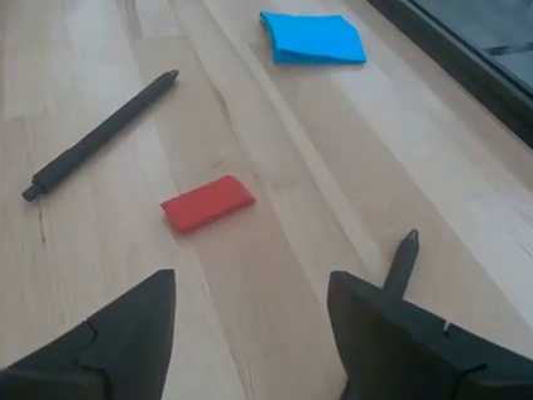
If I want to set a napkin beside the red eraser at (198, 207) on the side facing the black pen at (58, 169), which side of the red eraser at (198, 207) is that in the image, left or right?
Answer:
left
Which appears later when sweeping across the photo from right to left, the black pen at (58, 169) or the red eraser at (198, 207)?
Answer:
the black pen
